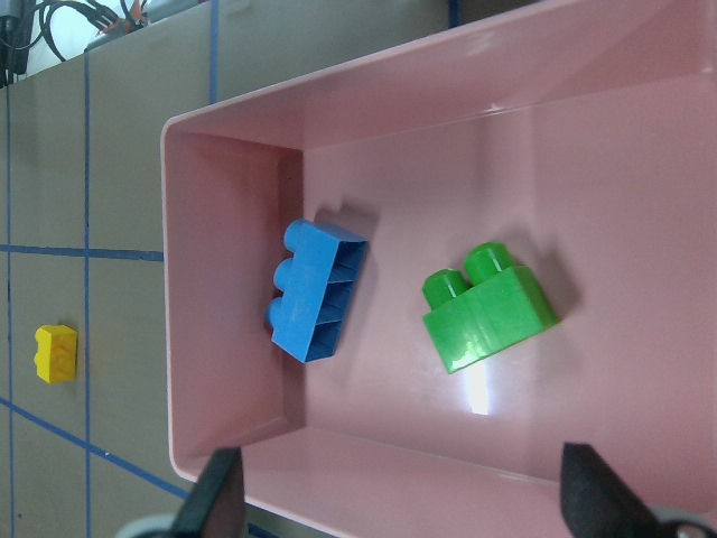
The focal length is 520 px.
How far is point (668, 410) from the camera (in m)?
0.27
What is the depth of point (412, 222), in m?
0.36
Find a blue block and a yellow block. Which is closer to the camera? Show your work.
Blue block: pixel (317, 279), depth ≈ 37.1 cm
Yellow block: pixel (56, 358), depth ≈ 64.6 cm
Comparison: 37.1 < 64.6
Closer: blue block
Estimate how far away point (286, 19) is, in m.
0.43
